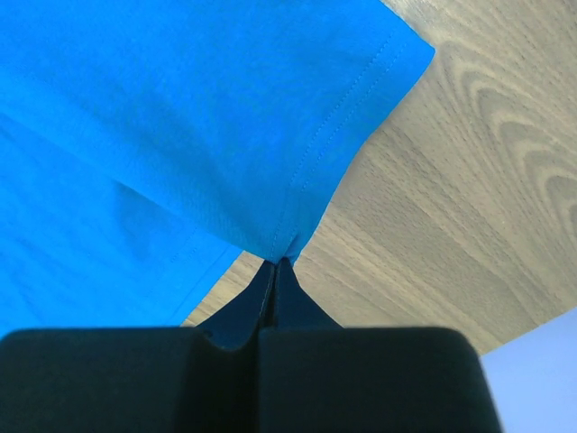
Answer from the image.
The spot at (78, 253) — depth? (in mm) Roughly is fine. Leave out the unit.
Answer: 221
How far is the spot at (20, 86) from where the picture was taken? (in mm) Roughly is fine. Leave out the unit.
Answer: 165
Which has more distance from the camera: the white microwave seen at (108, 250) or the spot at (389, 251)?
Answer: No white microwave visible
